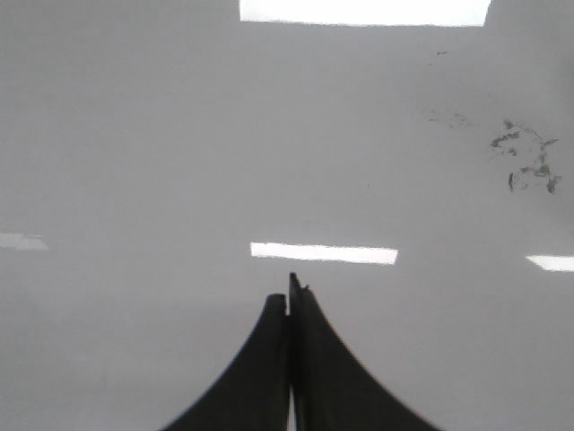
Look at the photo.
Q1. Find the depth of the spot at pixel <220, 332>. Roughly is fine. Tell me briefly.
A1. The spot at pixel <220, 332> sits 13 in from the camera.

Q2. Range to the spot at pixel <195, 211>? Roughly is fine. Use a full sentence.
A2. From the viewpoint of this photo, the spot at pixel <195, 211> is 14 in away.

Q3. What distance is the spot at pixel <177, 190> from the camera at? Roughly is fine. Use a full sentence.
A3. The distance from the camera to the spot at pixel <177, 190> is 14 in.

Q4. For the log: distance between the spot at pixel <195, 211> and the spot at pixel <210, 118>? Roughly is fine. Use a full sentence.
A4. The straight-line distance between the spot at pixel <195, 211> and the spot at pixel <210, 118> is 3 in.

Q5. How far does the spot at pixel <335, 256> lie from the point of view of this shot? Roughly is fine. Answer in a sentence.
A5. The distance from the camera to the spot at pixel <335, 256> comes out to 13 in.

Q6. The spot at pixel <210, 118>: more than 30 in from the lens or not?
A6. No.

